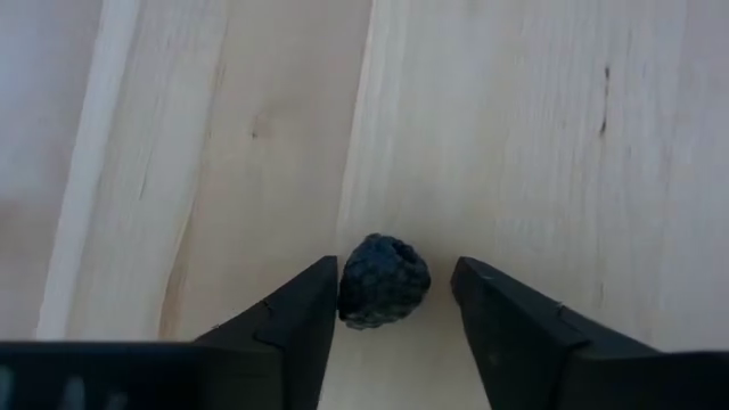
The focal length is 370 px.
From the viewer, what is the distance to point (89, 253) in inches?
4.69

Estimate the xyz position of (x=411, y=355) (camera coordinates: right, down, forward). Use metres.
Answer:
(0.013, 0.042, 0.106)

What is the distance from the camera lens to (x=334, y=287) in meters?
0.091

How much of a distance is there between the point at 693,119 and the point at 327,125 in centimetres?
10.6

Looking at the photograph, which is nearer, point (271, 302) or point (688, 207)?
point (271, 302)

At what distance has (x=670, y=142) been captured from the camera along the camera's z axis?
0.344ft

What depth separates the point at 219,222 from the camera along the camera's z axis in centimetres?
11.6

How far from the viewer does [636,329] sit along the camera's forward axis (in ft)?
0.335

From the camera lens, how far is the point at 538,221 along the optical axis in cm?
10.7

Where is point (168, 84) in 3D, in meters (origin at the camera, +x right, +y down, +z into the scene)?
(-0.066, -0.041, 0.121)

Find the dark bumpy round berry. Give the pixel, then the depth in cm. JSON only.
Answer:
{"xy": [383, 280], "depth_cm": 9.4}

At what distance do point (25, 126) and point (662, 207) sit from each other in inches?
8.02

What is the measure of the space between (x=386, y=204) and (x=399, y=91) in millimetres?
35

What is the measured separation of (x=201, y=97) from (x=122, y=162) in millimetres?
34

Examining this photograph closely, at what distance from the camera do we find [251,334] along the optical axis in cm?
6.2

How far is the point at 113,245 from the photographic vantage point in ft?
0.389

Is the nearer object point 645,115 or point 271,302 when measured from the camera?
point 271,302
